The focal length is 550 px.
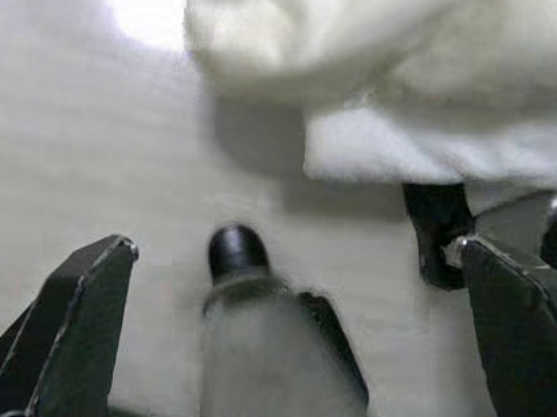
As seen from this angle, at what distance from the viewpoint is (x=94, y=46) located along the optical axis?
556mm

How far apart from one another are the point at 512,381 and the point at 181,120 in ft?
1.730

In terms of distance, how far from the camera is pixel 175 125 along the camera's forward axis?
581 mm

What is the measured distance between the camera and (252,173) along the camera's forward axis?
604 mm

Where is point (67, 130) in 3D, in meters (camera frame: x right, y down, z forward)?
(-0.220, -0.082, 0.565)

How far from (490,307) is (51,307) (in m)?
0.074

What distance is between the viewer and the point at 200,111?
58.5cm

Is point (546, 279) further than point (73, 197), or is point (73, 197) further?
point (73, 197)

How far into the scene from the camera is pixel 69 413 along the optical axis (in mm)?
74

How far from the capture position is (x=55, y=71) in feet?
1.816

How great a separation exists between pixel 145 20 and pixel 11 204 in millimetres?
241

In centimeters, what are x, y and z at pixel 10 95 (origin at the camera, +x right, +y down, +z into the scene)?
(-27.6, -11.6, 55.1)

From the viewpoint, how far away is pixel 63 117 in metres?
0.561

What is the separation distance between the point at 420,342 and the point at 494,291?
59.3 centimetres

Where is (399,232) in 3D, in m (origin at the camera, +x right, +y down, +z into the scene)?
(0.140, 0.028, 0.636)

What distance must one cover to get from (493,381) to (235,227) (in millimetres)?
507

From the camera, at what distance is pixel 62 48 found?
552 mm

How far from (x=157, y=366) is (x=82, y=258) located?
0.569m

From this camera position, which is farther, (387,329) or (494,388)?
(387,329)

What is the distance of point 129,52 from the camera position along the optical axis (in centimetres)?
56.4
